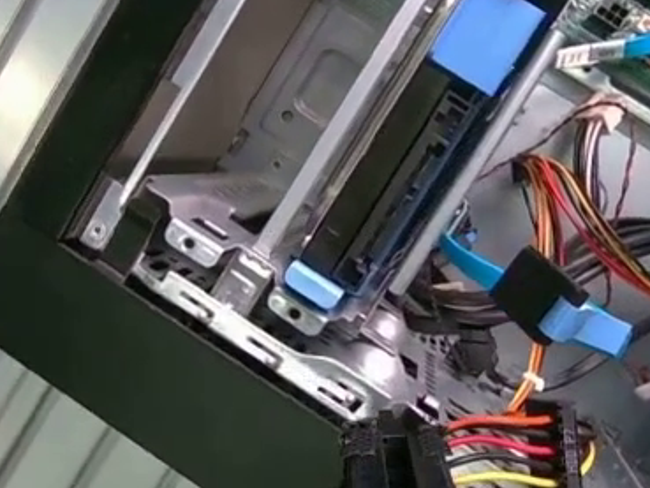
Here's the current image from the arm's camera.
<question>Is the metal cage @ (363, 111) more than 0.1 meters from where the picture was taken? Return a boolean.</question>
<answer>True</answer>
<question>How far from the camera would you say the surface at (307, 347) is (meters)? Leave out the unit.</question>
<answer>0.199</answer>
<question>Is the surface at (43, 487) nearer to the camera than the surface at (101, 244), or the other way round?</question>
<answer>surface at (101, 244)</answer>
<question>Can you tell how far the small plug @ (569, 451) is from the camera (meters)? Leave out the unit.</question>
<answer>0.179</answer>
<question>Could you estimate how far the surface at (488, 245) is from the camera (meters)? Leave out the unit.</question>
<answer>0.343</answer>
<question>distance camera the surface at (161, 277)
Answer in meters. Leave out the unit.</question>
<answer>0.200</answer>
